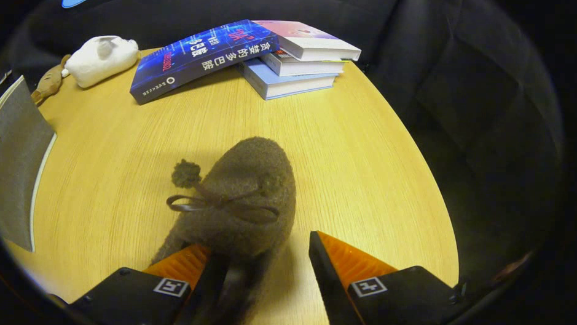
Distance from point (319, 167) to the stacked books at (300, 64)? ~20.5 cm
Distance from point (178, 21) to the blue book at (203, 58)? ~42.3 cm
Distance from point (366, 90) to point (142, 140)? ~44.2 cm
Distance from point (171, 113) to point (309, 80)? ~24.7 cm
What distance separates the stacked books at (300, 64) from the camera? ~30.7 cm
Which one is more distant from the lens: point (384, 89) or point (142, 140)? point (384, 89)
From this vantage point, how far off is the blue book at (203, 58)? ~25.6 cm
